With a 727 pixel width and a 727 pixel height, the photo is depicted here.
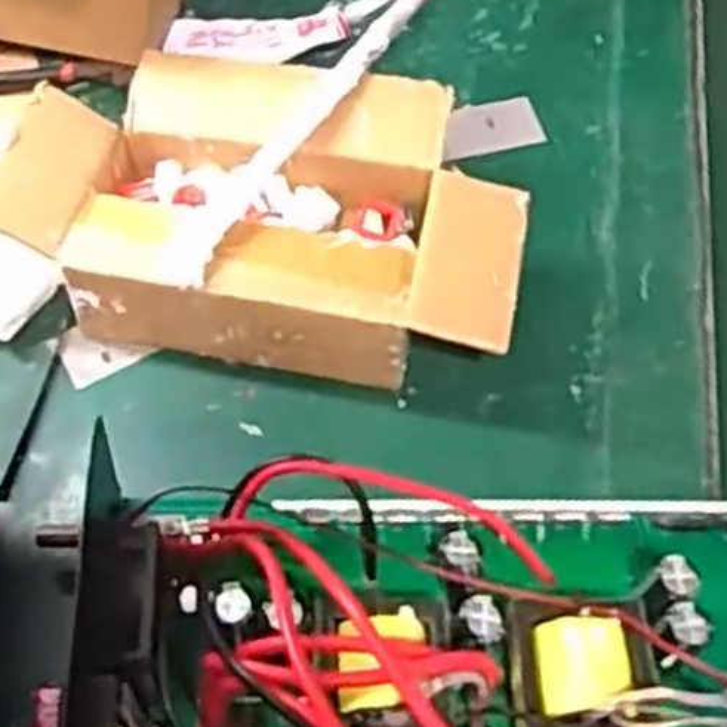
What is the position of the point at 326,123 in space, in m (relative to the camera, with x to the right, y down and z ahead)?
(-0.016, -0.105, 0.473)

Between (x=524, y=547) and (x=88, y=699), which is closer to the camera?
(x=88, y=699)

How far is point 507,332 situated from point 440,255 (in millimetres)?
43

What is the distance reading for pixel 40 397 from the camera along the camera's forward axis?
0.472 m

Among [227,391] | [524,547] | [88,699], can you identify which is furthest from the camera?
[227,391]

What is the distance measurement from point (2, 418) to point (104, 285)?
75mm

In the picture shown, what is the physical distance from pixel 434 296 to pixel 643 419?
10.6 centimetres

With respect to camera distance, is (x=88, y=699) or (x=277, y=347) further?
(x=277, y=347)

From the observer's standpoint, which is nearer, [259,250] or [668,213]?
[259,250]

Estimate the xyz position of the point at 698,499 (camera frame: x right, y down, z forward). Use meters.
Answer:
(0.130, 0.051, 0.456)

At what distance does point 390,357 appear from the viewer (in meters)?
0.452

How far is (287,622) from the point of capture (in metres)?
0.381

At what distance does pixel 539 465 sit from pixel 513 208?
0.346 ft

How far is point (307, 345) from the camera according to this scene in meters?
0.455

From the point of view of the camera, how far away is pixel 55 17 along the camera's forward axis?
0.520 metres

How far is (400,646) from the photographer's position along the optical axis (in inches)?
14.78

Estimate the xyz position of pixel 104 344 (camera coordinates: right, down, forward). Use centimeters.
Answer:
(-11.6, -0.9, 48.6)

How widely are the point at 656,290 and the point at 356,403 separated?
14.7 cm

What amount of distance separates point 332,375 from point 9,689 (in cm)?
17.5

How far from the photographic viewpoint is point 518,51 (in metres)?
0.577

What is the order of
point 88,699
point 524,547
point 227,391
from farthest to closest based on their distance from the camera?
1. point 227,391
2. point 524,547
3. point 88,699

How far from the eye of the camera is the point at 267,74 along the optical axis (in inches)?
18.97

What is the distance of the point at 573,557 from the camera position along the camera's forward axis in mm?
438
